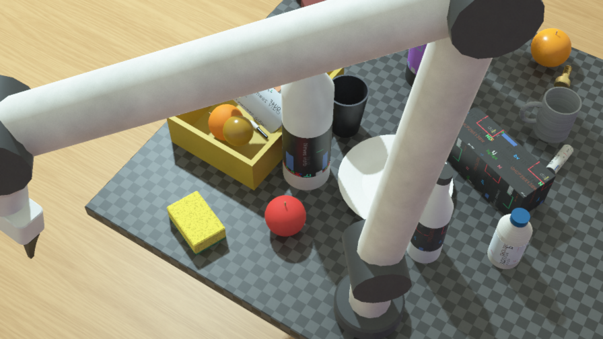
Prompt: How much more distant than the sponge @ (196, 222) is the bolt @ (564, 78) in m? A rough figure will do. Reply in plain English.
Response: Approximately 0.2 m.

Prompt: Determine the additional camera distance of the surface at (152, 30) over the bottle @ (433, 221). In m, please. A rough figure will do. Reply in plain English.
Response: Roughly 1.3 m.

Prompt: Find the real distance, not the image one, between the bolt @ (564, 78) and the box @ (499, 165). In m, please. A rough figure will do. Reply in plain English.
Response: Straight line: 0.3 m.

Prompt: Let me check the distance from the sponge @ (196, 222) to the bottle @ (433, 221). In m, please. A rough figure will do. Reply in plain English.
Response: Straight line: 0.4 m.

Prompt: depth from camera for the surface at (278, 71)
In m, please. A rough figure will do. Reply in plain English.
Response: 0.7 m from the camera.

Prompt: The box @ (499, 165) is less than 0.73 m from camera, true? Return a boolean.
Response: False

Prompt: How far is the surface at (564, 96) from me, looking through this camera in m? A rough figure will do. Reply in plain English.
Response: 1.5 m from the camera.

